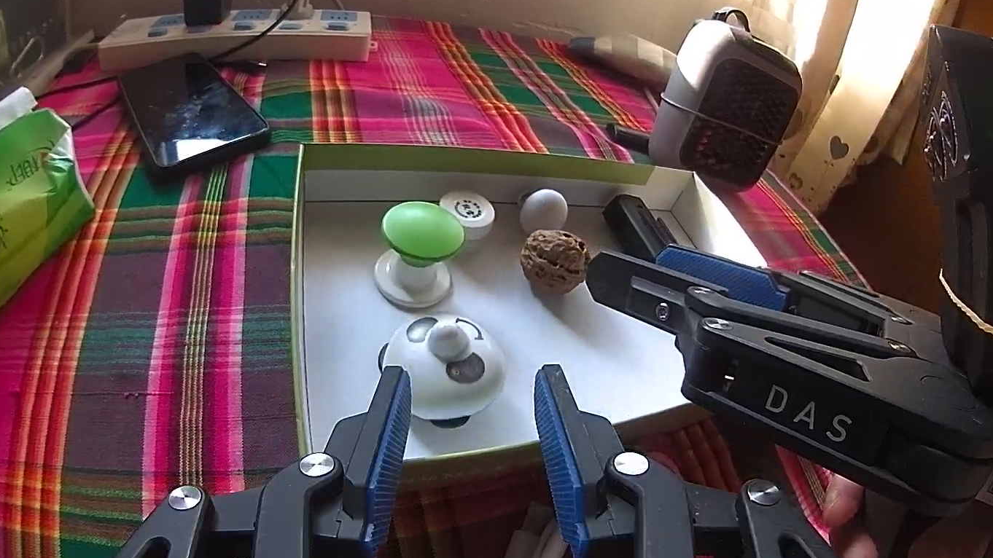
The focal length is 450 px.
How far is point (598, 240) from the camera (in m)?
0.247
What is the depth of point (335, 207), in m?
0.214
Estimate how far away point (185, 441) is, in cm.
12.3
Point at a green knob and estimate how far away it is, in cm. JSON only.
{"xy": [425, 234], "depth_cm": 17.2}
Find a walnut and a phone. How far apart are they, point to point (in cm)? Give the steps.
Walnut: pixel (554, 257), depth ≈ 19.5 cm
Phone: pixel (194, 122), depth ≈ 22.6 cm
Offset in the image plane ≈ 22.1 cm
Depth offset = 22.6 − 19.5 = 3.1 cm
Straight-line distance = √(offset in the image plane² + depth offset²) = √(22.1² + 3.1²) = 22.3 cm
